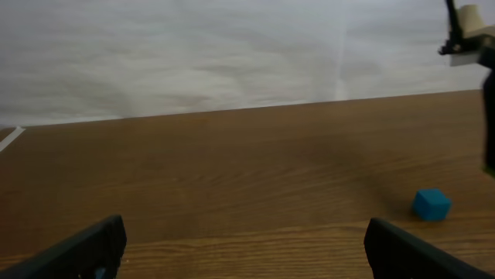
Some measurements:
- the blue cube at (431, 203) lateral side vs the fingertips: right
- approach-axis distance from fingertips to the blue cube at (431, 203) (millimetres): 174
